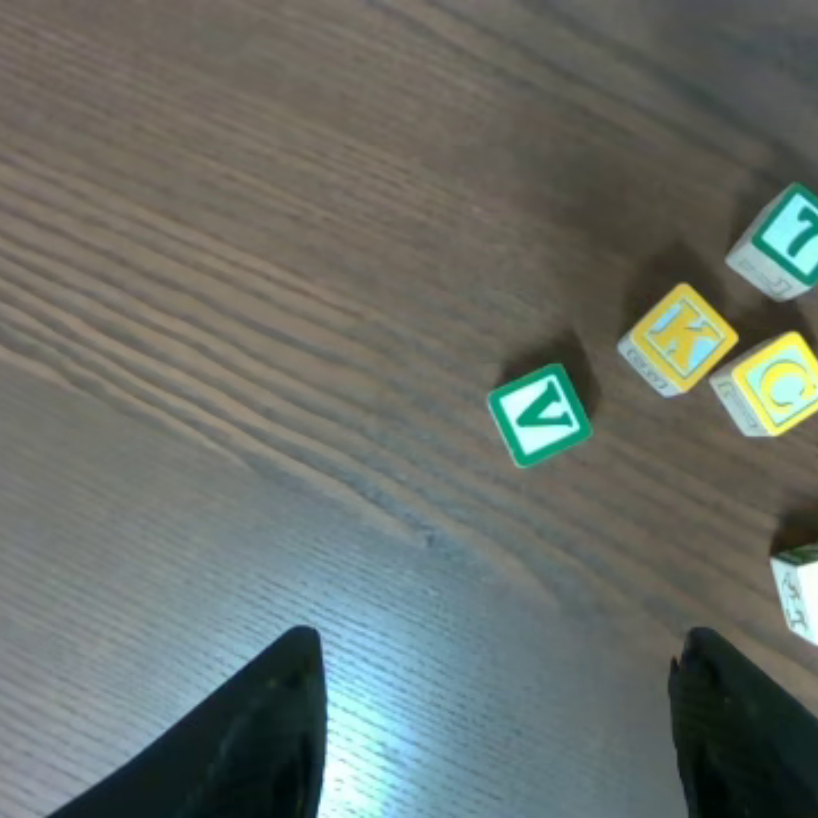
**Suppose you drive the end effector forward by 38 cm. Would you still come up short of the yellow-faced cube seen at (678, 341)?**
No.

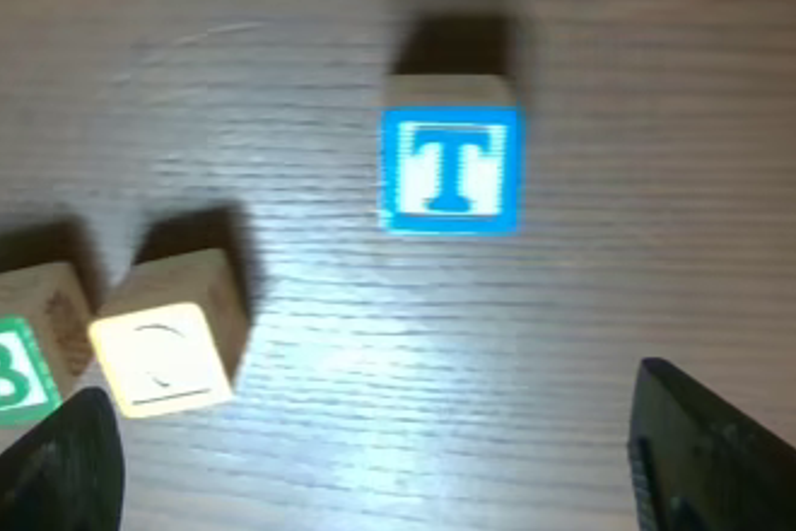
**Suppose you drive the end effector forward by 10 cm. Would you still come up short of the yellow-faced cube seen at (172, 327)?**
No.

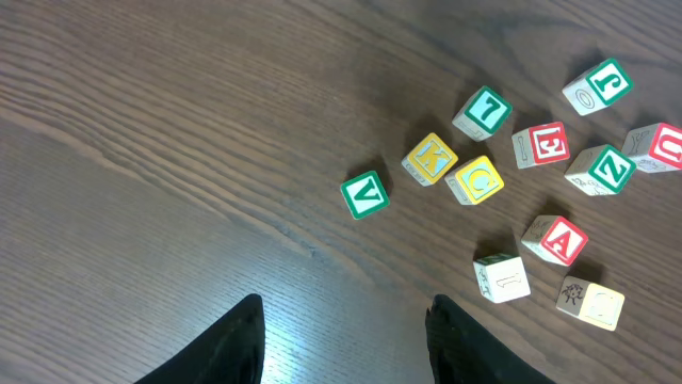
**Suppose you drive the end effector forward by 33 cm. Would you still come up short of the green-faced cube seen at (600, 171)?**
No.

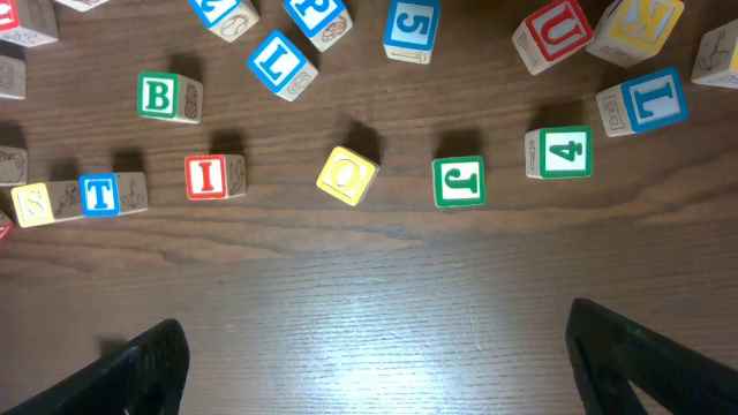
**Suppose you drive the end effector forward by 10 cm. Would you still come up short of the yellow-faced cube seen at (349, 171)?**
Yes.

